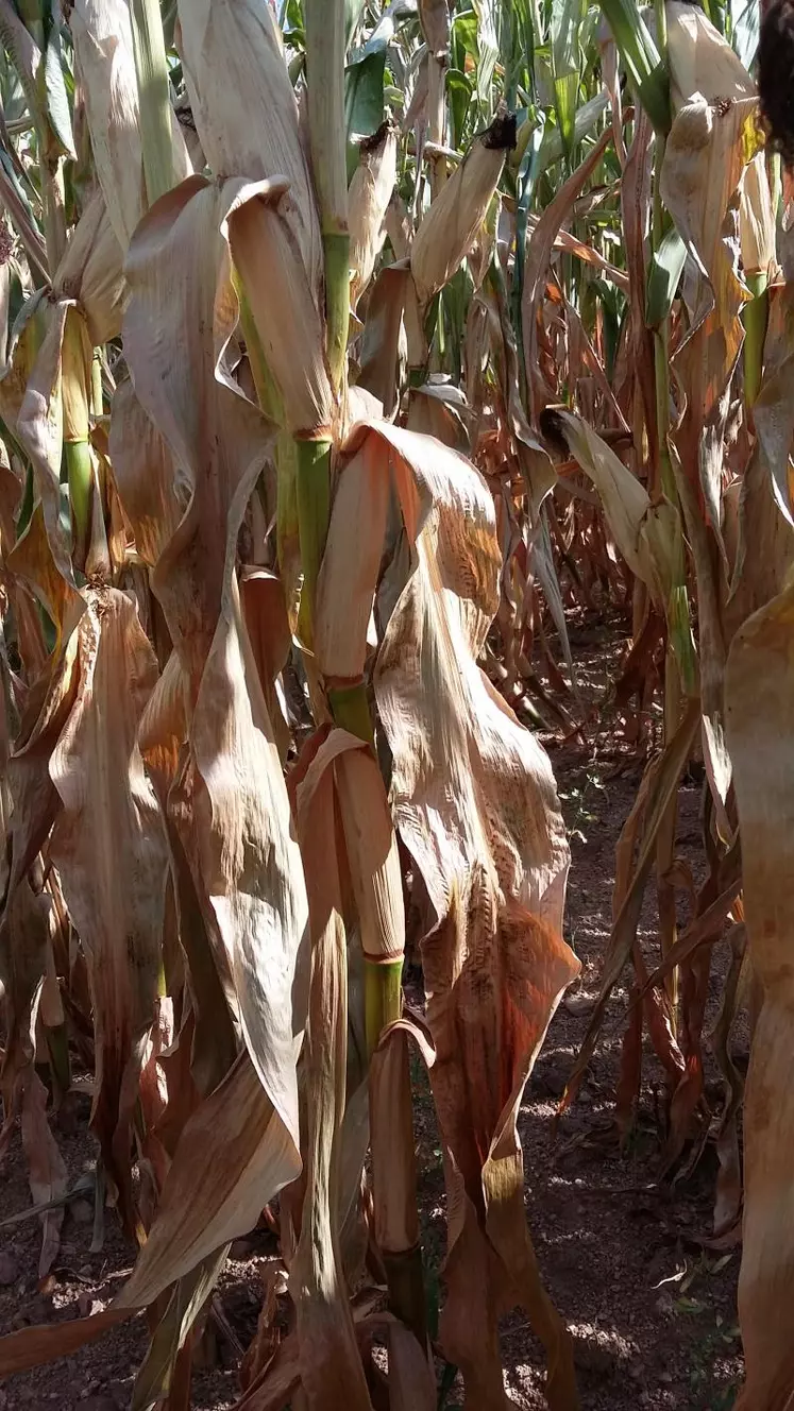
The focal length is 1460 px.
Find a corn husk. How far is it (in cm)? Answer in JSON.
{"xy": [280, 302], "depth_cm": 80.2}
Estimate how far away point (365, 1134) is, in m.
0.978
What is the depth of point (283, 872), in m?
0.810
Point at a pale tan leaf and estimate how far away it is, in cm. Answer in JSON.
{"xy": [218, 635], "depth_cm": 79.5}
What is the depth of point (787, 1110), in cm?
78.2
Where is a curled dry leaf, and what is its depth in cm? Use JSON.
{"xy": [101, 848], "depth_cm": 104.7}
